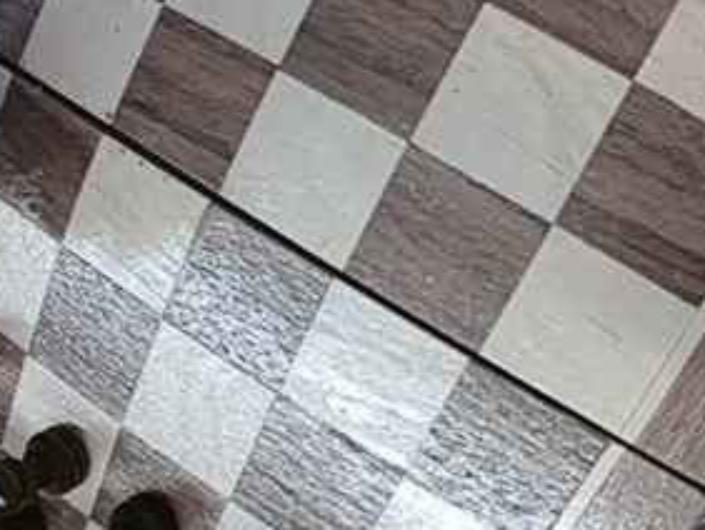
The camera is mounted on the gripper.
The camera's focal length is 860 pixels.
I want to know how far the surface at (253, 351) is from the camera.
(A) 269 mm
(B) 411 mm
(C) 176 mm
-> (C) 176 mm
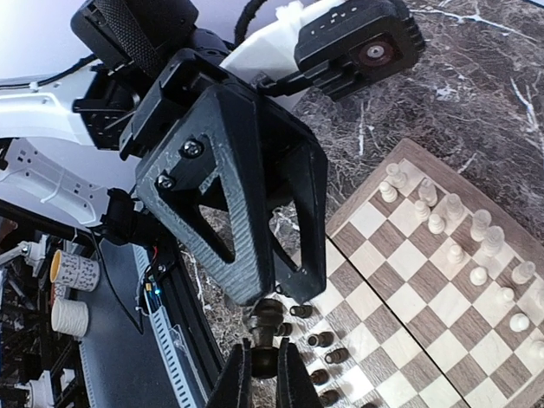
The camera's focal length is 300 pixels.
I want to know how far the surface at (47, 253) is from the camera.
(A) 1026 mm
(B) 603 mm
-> (A) 1026 mm
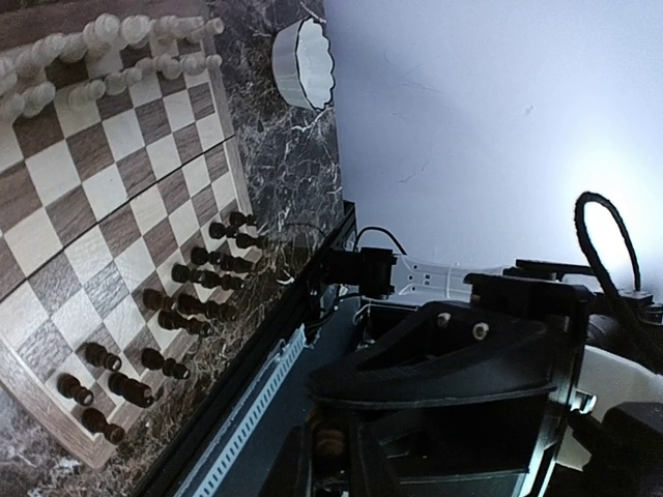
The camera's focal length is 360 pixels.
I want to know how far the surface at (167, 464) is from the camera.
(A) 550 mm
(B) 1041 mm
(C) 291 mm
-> (C) 291 mm
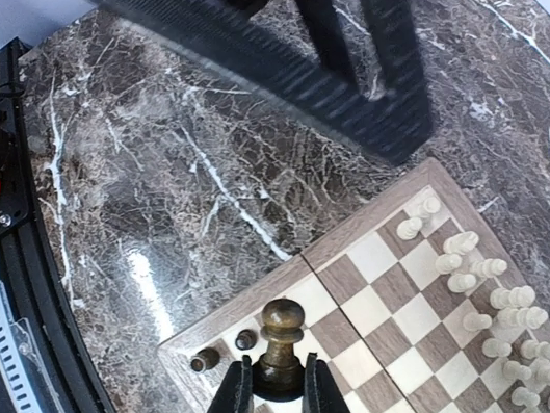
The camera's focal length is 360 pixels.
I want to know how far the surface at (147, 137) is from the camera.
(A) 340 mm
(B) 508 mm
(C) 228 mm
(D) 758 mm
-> (A) 340 mm
